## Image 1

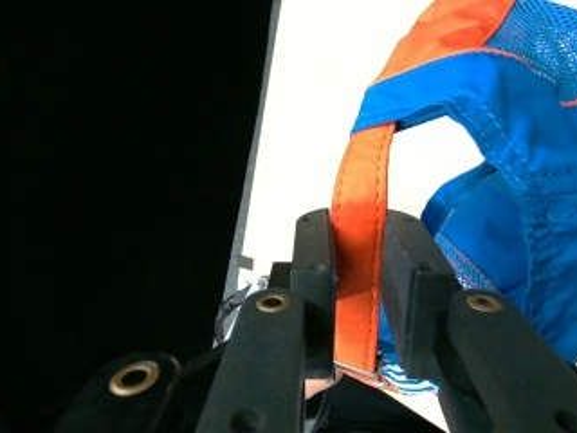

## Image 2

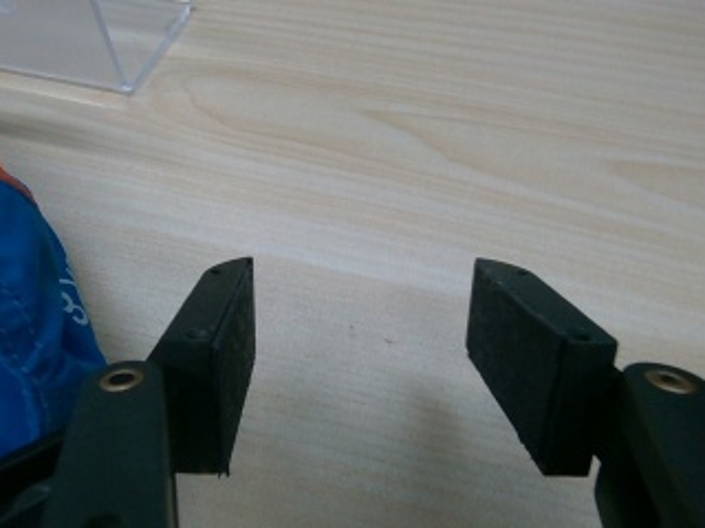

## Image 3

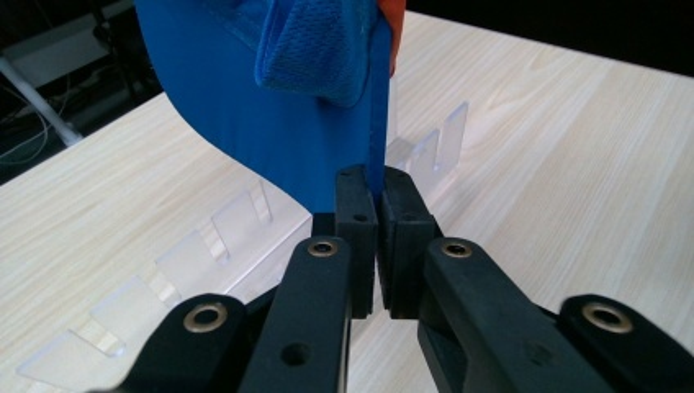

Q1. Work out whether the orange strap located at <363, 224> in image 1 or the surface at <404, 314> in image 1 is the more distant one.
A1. the orange strap located at <363, 224> in image 1

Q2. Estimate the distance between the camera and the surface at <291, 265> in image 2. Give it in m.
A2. 0.136 m

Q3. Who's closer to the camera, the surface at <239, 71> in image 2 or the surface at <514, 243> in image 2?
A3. the surface at <514, 243> in image 2

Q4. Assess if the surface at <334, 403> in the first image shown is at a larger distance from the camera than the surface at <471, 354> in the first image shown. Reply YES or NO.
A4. YES

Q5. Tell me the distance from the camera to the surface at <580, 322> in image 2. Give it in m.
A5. 0.074 m

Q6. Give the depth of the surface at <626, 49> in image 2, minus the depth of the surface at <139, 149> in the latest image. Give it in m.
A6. -0.162 m

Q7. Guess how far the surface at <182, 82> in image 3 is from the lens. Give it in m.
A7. 0.171 m

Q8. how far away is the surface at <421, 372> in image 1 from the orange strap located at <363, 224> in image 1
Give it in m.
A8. 0.041 m

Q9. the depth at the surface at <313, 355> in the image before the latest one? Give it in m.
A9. 0.121 m

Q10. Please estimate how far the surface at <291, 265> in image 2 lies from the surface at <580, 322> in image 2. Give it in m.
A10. 0.081 m

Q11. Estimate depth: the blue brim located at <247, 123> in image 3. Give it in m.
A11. 0.175 m

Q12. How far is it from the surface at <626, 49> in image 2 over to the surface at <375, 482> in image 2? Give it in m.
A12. 0.201 m

